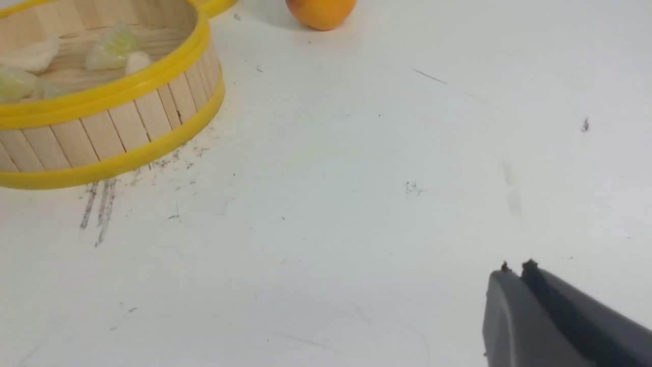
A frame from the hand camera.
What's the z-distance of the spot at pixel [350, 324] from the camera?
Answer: 24.4 cm.
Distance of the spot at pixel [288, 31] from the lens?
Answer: 51.6 cm.
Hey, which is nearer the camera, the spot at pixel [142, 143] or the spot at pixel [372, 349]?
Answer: The spot at pixel [372, 349].
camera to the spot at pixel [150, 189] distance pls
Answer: 33.2 cm.
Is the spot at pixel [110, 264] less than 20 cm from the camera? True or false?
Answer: False.
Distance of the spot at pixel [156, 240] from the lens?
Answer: 29.5 cm.
